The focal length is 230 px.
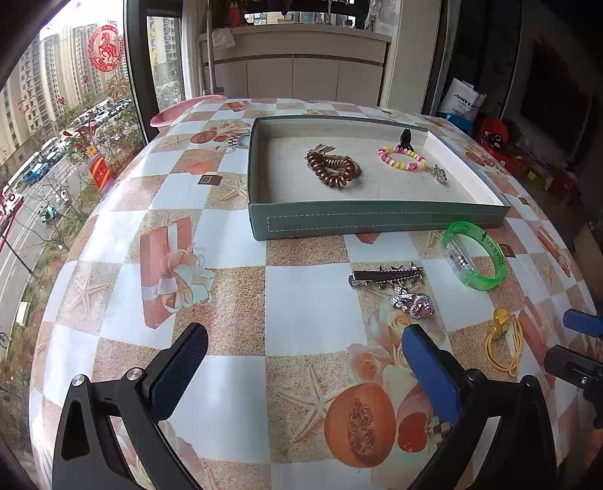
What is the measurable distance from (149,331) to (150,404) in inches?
3.58

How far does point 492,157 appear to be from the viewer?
0.374 meters

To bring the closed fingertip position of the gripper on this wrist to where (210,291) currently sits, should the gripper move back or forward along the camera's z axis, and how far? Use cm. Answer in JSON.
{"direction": "forward", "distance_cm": 2.2}

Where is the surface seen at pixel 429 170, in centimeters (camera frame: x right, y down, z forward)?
(16.7, -11.6, 26.2)

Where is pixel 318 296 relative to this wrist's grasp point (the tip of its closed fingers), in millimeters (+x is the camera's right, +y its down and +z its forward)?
(10, -9, 24)

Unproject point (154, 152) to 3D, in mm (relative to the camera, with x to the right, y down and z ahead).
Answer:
(-223, -157, 268)

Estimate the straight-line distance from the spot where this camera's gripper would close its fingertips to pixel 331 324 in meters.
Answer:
0.023

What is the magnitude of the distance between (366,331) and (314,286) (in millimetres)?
47

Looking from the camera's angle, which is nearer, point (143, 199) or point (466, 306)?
point (466, 306)

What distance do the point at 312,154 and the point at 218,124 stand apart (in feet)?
0.752

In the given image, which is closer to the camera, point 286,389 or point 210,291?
point 286,389

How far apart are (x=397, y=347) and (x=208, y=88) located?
163.3 cm

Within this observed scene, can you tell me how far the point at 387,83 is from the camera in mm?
1102

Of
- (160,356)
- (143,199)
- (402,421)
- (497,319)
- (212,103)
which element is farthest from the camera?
(212,103)

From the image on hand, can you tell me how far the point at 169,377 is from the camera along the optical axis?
0.221ft

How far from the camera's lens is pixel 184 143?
0.287 metres

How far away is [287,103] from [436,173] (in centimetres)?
37.2

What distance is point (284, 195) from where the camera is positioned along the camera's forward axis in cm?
21.7

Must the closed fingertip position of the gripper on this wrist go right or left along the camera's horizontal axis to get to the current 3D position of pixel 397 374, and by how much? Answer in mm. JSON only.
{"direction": "right", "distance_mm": 57}

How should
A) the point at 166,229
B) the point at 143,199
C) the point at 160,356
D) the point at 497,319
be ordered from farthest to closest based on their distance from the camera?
the point at 143,199 → the point at 166,229 → the point at 497,319 → the point at 160,356

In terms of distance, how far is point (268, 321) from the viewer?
0.142 metres

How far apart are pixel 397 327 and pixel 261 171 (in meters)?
0.204

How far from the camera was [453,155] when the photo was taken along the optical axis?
0.273m

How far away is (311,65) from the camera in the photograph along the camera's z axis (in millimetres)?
1069

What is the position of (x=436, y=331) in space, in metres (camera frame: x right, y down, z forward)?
(0.093, 0.052, 0.139)

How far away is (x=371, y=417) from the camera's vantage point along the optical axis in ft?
0.347

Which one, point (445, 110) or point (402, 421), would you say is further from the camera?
point (445, 110)
